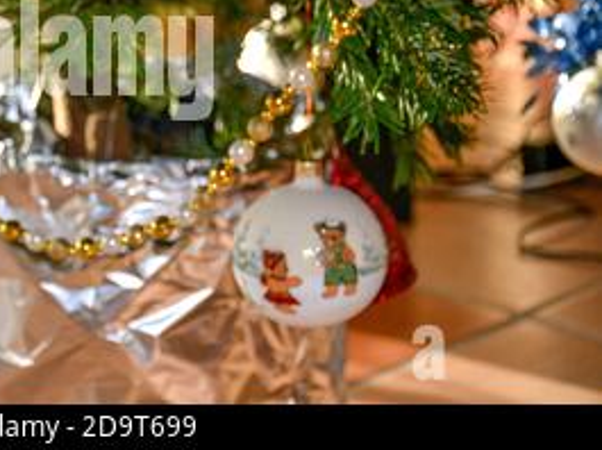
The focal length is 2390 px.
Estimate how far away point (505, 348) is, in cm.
164.1
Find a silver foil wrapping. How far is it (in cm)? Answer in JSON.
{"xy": [105, 298], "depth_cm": 140.9}
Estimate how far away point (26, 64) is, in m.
1.395
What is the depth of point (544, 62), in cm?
140.5
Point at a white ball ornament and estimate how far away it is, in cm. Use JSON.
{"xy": [310, 253], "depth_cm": 124.1}
